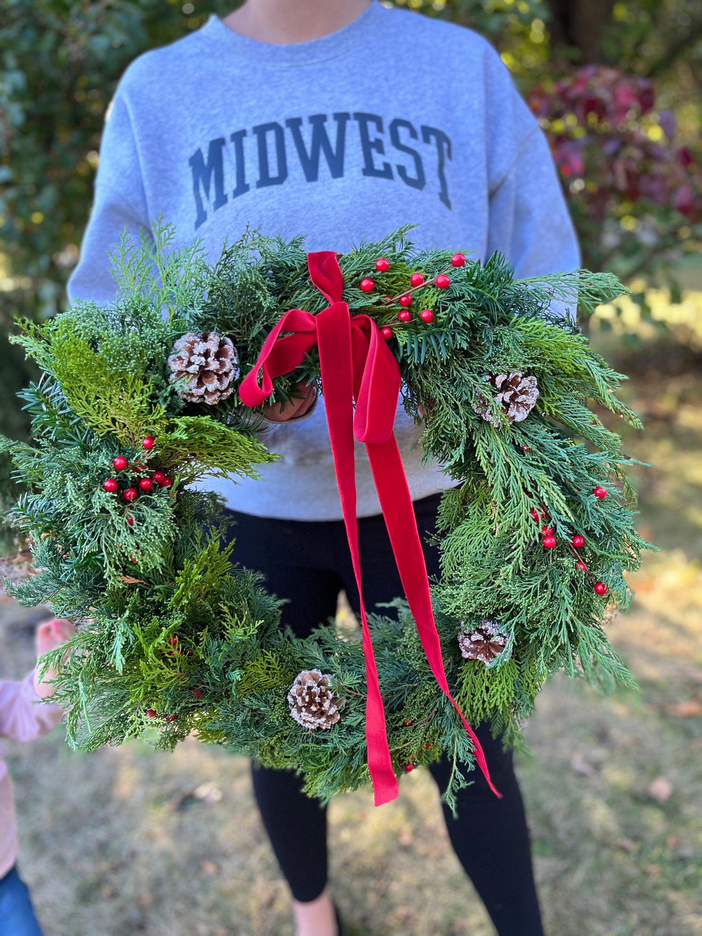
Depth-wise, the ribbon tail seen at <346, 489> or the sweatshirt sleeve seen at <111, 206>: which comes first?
The ribbon tail.
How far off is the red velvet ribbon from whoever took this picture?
97.7 cm.
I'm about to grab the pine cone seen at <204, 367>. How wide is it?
6.5 cm.
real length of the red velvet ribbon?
50.8 cm.
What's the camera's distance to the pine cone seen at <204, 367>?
99.1 cm.
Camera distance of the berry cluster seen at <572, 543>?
99.4 cm.
